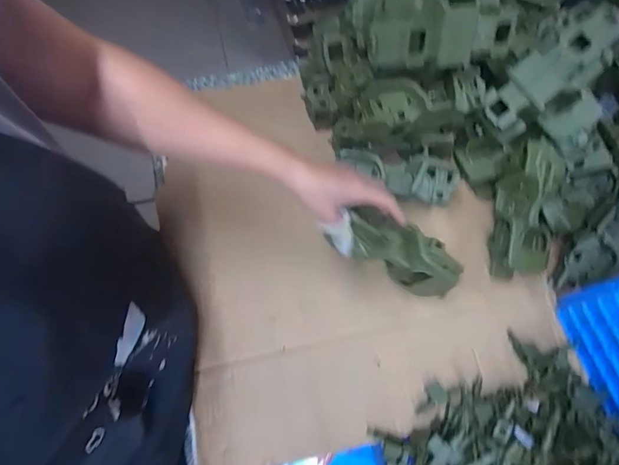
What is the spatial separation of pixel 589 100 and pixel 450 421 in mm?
464

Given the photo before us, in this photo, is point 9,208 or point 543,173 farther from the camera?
point 543,173

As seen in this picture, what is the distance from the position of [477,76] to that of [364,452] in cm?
51.4

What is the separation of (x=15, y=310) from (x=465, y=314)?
0.493 meters

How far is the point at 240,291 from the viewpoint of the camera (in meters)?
0.546

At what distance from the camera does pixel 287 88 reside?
683 millimetres

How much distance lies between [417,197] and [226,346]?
33.6cm

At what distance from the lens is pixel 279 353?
522mm

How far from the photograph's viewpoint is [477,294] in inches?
20.63

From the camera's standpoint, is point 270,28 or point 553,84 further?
point 270,28

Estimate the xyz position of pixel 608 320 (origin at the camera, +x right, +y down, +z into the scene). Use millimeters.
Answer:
(335, 99, 410)

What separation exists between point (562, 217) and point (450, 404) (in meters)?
0.295

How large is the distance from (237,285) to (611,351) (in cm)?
47.4

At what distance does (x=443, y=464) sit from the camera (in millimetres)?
423

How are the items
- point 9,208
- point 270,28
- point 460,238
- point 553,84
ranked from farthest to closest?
point 270,28, point 460,238, point 553,84, point 9,208

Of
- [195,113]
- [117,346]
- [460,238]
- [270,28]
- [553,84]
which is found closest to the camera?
[117,346]

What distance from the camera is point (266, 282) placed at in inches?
21.80

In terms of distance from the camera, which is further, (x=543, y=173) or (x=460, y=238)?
(x=460, y=238)

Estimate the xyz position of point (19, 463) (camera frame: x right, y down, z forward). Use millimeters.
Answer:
(-139, 111, 182)

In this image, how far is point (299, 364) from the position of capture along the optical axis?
20.37 inches

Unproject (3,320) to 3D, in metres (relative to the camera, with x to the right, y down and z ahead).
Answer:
(-0.139, 0.040, 0.176)

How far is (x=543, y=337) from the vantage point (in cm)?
48.7

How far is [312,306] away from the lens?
550mm
